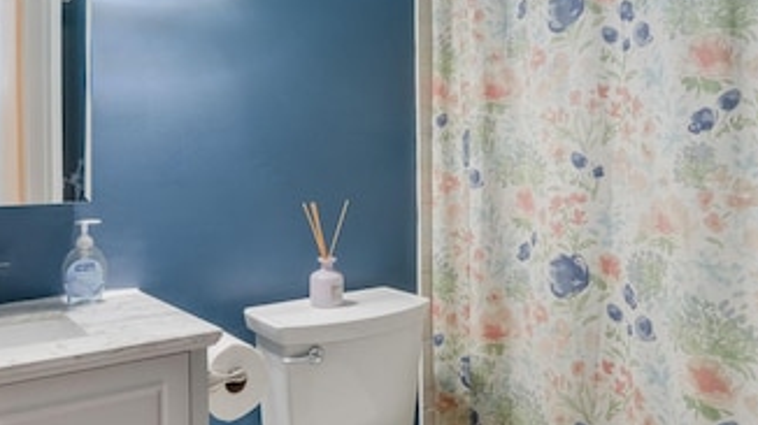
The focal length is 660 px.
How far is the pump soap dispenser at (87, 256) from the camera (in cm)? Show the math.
Edges: (84, 218), (84, 304)
True size ≈ 18.1 cm
Apparent size = 304 − 218 = 86 px
Depth = focal length × true size / apparent size = 660 × 18.1 / 86 = 138.9 cm
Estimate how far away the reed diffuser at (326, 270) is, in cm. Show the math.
Edges: (316, 202), (316, 307)
True size ≈ 26.8 cm
Apparent size = 307 − 202 = 105 px
Depth = focal length × true size / apparent size = 660 × 26.8 / 105 = 168.5 cm
